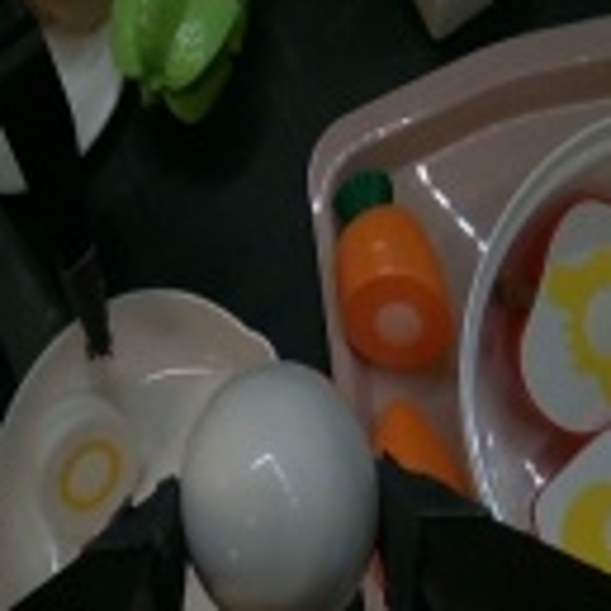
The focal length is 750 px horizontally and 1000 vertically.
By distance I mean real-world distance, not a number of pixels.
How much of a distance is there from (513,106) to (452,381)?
3.15 inches

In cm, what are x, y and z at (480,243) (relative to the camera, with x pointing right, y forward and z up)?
(6.2, 27.7, 1.6)

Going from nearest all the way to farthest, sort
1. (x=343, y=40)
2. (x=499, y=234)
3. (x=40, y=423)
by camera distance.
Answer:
(x=499, y=234) → (x=40, y=423) → (x=343, y=40)

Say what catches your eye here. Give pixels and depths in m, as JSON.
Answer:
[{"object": "pink tray", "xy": [395, 149], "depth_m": 0.286}]

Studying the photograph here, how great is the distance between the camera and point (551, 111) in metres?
0.287

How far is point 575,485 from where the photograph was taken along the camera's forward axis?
22.8cm

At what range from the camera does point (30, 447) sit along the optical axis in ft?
0.836

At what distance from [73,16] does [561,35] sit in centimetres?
19.5

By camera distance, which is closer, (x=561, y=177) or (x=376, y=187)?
(x=561, y=177)

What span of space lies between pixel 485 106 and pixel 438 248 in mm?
42

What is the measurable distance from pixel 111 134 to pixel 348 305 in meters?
0.129

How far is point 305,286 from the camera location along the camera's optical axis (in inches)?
11.23

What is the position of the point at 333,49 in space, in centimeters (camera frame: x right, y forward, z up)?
(1.1, 30.9, 7.5)

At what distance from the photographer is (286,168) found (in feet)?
0.982

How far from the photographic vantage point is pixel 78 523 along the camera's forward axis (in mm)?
254

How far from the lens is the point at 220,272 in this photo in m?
0.293

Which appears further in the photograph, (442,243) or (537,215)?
(442,243)

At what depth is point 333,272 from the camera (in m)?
0.272
